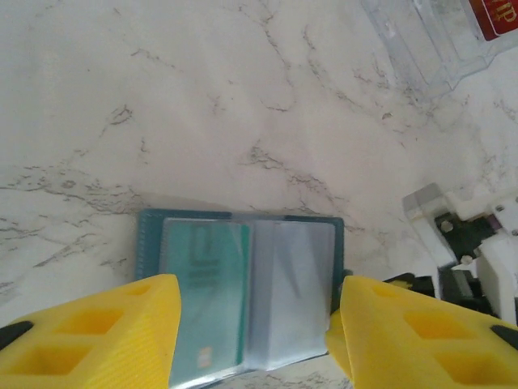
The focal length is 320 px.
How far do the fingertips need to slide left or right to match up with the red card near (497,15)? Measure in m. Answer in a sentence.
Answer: The left-right offset of the red card near (497,15) with respect to the end effector is 0.203 meters right.
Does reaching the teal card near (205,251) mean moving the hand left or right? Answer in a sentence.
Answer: To bring the tool in line with the teal card near (205,251), nudge it left.
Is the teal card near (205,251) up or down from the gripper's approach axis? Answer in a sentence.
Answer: For pointing at the teal card near (205,251), the required vertical shift in the gripper frame is down.
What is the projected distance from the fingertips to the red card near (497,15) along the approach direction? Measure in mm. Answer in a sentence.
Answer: In the pointing direction, the distance still to close between the jaws and the red card near (497,15) is 250 millimeters.
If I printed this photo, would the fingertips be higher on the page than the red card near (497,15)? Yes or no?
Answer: No.
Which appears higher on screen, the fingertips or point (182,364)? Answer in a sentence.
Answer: The fingertips are higher in the picture.
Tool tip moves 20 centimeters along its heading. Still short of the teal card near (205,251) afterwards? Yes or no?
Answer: No
